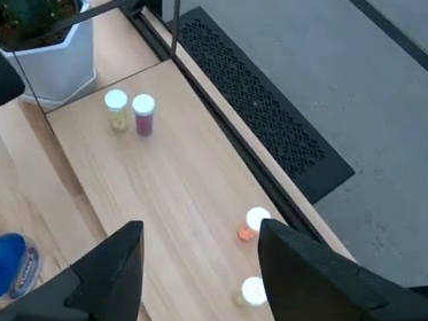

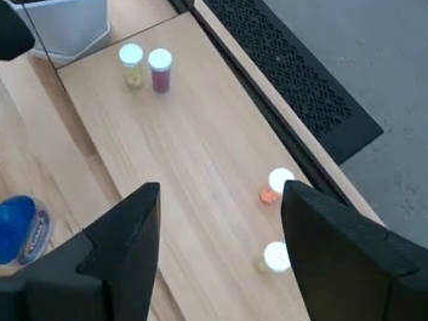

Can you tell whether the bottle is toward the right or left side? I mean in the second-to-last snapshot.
left
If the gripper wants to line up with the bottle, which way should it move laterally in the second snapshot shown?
left
